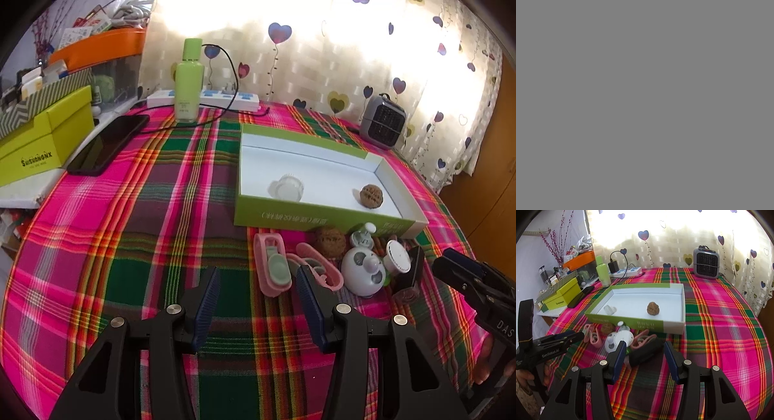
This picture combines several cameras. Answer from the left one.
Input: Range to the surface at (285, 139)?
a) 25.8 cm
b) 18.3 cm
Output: a) 25.8 cm
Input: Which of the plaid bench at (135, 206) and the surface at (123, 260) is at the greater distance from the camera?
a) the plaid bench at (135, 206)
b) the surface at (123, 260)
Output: a) the plaid bench at (135, 206)
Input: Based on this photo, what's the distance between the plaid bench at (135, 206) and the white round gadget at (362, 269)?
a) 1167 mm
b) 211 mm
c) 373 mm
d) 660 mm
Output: b) 211 mm
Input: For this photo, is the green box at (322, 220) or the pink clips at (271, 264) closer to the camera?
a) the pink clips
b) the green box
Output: a) the pink clips
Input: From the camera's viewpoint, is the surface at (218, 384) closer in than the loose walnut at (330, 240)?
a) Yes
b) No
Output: a) Yes
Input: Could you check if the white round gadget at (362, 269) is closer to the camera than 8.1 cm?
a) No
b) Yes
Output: a) No
